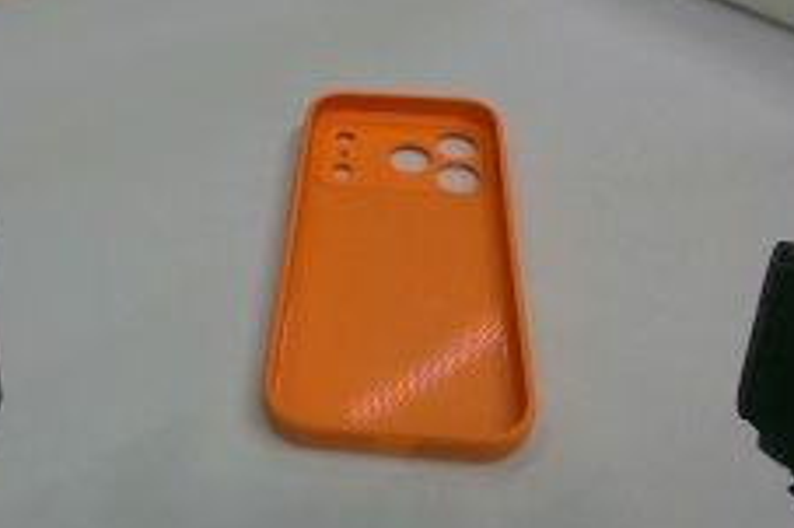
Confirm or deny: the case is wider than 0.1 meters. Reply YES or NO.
NO

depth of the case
0.25 meters.

